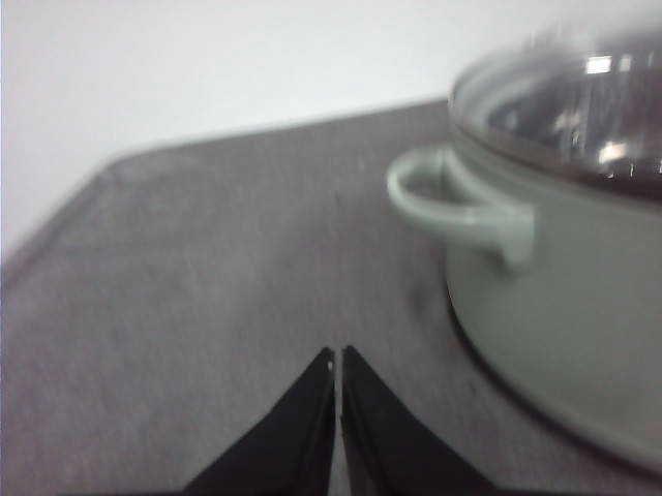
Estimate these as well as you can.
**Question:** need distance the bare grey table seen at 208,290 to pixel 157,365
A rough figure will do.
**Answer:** Approx. 8 centimetres

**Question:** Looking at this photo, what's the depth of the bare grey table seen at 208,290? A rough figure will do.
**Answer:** Approx. 38 centimetres

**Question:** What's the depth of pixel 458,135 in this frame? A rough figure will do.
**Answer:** Approx. 21 centimetres

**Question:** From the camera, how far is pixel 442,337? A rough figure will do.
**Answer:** Approx. 29 centimetres

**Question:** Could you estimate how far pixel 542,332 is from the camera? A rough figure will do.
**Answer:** Approx. 19 centimetres

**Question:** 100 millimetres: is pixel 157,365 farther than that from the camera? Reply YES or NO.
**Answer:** YES

